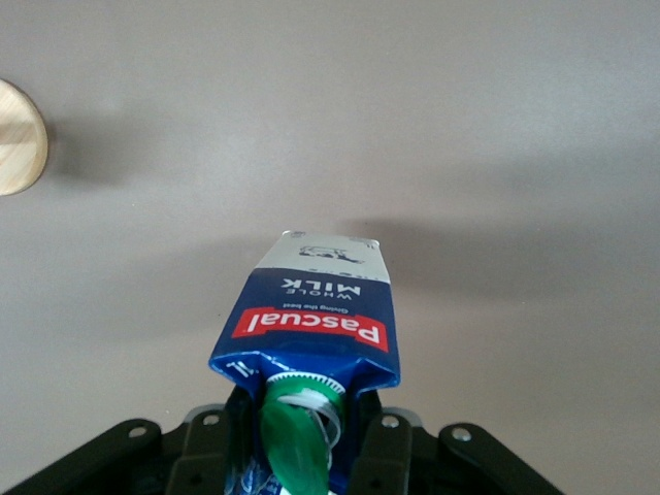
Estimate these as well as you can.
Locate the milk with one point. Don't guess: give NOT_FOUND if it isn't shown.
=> [308, 316]
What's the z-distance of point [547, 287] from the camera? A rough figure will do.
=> 18 inches
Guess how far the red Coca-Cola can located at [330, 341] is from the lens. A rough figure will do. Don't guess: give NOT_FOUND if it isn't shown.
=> NOT_FOUND
